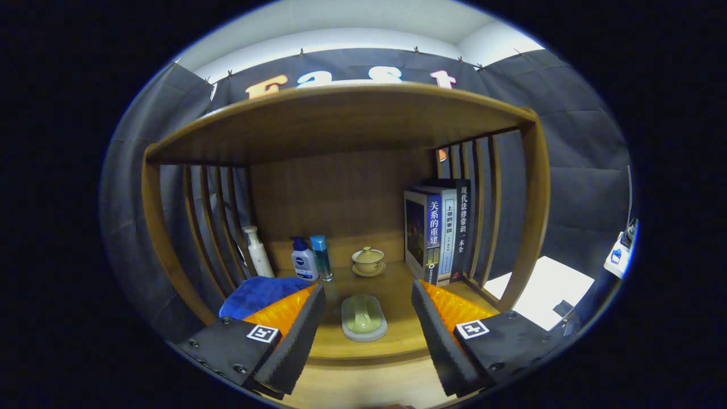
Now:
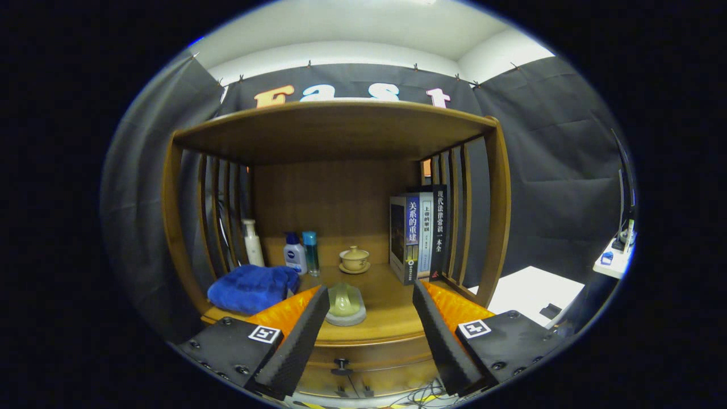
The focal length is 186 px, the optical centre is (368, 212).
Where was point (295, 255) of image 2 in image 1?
[304, 261]
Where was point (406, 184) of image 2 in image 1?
[421, 176]
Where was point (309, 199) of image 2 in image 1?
[315, 197]
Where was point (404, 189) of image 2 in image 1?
[419, 182]
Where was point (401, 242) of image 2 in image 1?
[420, 244]
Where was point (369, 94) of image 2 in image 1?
[369, 78]
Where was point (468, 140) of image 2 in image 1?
[499, 132]
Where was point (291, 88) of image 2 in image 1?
[284, 78]
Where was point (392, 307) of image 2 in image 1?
[414, 317]
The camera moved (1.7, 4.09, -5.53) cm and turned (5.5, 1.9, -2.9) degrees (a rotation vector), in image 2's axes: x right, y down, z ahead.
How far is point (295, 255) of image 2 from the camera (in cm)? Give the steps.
Same point in image 1: (304, 261)
Lens distortion: too large to triangulate
Estimated depth ≈ 47.5 cm
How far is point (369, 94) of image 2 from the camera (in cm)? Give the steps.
Same point in image 1: (369, 78)
Lens distortion: too large to triangulate
Estimated depth ≈ 93.3 cm
